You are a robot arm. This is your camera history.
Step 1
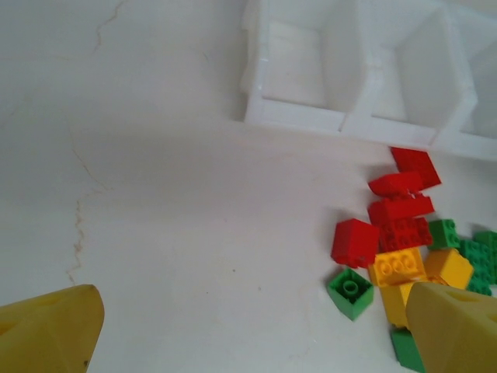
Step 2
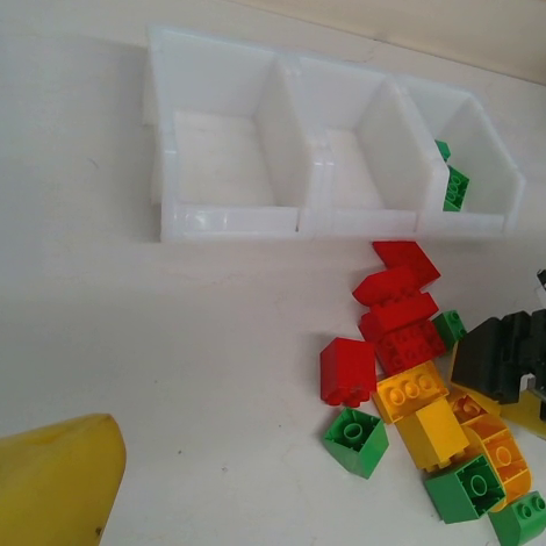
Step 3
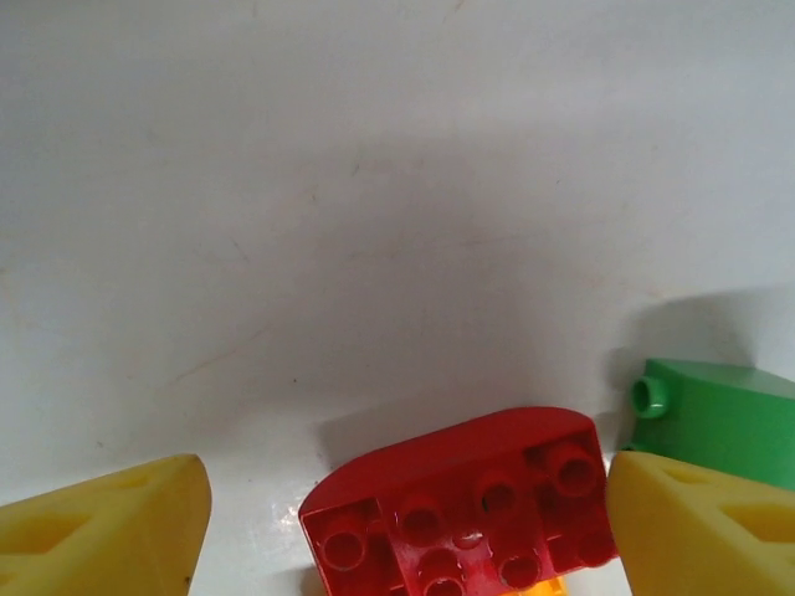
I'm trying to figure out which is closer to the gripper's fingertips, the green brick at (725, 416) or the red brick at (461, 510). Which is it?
the red brick
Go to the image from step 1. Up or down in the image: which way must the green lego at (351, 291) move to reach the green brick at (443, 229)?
up
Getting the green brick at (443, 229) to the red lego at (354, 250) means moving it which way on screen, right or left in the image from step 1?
left
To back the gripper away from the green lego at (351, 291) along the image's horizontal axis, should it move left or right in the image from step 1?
left
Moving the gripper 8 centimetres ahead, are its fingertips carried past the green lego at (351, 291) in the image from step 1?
nope
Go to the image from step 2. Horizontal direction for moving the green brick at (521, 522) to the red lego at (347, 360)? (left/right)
left
